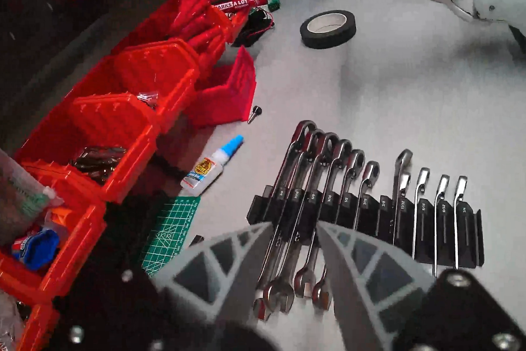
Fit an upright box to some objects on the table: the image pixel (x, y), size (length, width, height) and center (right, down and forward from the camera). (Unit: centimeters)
1. white glue bottle: [204, 172], [10.4, 2.8, 2.2], [-6.5, -1.4, 39.8] cm

